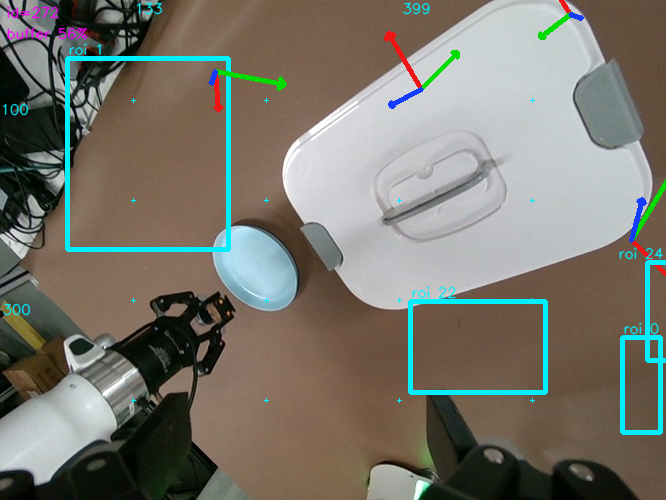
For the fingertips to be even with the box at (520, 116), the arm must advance 7.8 inches.
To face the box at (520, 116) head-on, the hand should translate 6.8 inches to the right and 6.1 inches up.
